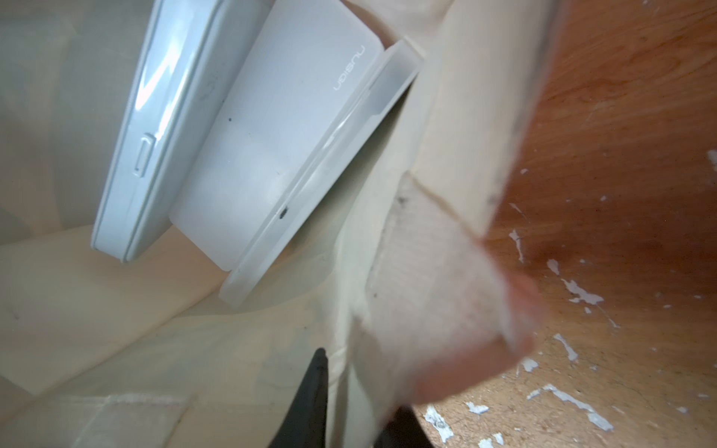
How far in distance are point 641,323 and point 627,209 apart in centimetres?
6.2

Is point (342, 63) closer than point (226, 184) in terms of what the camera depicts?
Yes

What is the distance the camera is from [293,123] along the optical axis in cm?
16.7

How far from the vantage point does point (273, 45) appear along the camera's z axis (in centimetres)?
15.7

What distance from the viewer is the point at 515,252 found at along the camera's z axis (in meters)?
0.185

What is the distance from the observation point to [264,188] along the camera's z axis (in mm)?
185

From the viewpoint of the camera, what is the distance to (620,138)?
16.2 cm

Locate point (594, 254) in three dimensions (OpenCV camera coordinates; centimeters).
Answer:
(15.6, 2.2, 16.0)

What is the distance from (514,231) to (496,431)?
131 mm

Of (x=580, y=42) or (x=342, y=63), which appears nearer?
(x=342, y=63)

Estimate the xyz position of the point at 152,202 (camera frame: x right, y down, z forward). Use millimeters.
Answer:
(-138, -10, 175)

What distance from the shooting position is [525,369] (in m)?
0.170

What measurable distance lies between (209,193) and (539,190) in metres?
0.247

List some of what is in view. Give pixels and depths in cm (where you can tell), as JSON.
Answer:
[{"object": "pencil case", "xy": [279, 128], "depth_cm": 17.1}, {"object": "bag", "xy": [446, 135]}]

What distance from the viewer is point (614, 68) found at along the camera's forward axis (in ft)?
0.556

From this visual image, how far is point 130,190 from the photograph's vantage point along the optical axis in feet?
0.553

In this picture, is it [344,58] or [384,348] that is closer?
[384,348]

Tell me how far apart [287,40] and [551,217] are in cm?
20.8
